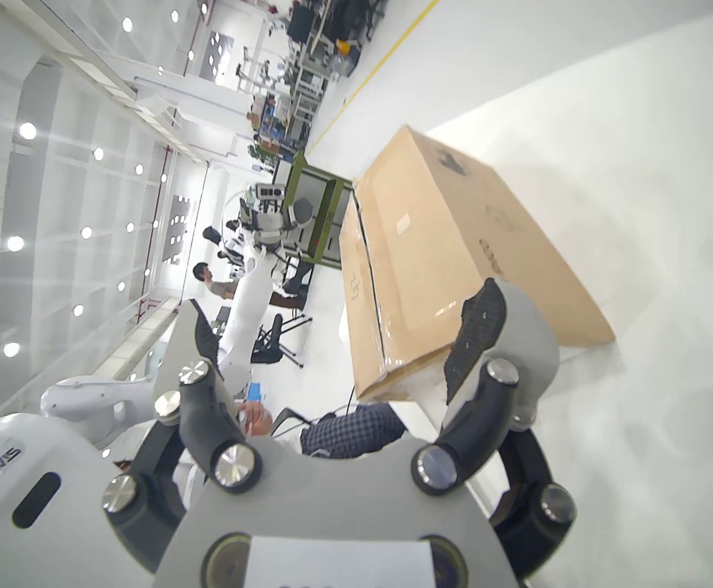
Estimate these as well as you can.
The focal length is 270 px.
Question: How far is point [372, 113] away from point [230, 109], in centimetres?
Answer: 379.7 centimetres.

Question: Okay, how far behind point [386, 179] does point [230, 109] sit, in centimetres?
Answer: 475.1 centimetres.

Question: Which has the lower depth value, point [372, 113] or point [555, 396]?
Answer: Point [555, 396].

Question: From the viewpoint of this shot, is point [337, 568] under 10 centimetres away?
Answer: Yes.

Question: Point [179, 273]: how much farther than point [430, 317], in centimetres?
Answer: 606.3 centimetres.

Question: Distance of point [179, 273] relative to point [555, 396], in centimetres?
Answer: 741.9 centimetres.

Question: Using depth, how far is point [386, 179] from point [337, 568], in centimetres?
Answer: 37.7 centimetres.

